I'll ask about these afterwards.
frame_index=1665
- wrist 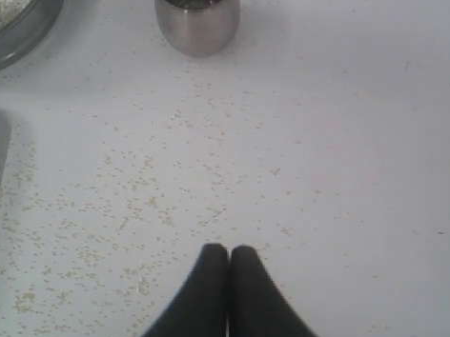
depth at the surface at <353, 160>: 16 in.
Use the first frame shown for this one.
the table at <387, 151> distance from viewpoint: 17 in.
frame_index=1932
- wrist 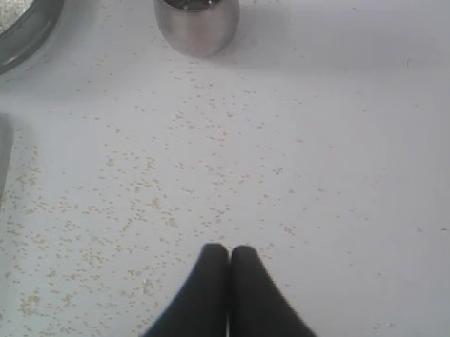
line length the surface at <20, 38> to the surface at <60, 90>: 2 in.
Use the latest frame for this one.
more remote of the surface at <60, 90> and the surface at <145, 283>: The surface at <60, 90>.
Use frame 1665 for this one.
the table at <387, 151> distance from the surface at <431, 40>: 5 in.
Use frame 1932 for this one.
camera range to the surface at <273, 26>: 19 in.
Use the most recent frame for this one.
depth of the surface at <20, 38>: 17 in.
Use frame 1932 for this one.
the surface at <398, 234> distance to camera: 15 in.
